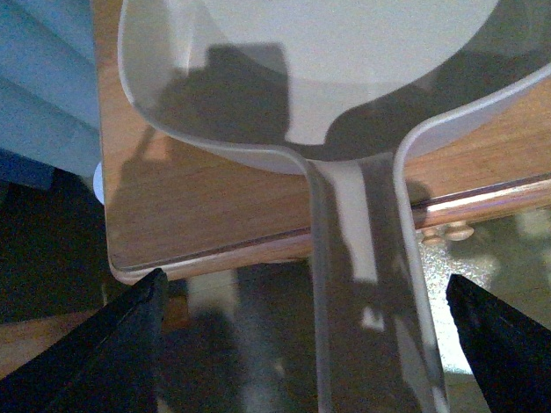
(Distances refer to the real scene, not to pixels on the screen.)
> Measure how far pixel (155, 84) and pixel (392, 301) are from each other.
0.171 metres
> Measure how far pixel (509, 39) and pixel (483, 350) are from each other.
0.154 metres
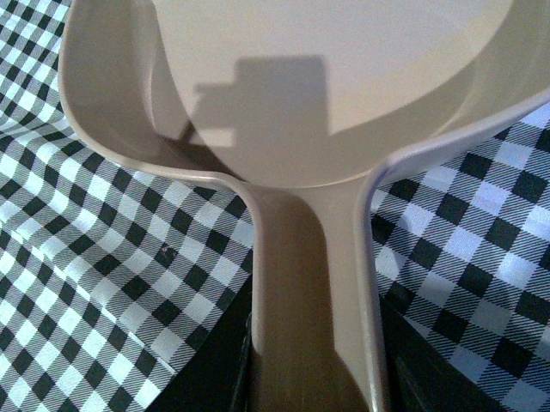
> Measure how far pixel (478, 393) and pixel (407, 334) are from each other.
0.016 metres
> Measure how far pixel (514, 26) and pixel (525, 301) are from each other.
0.104 metres
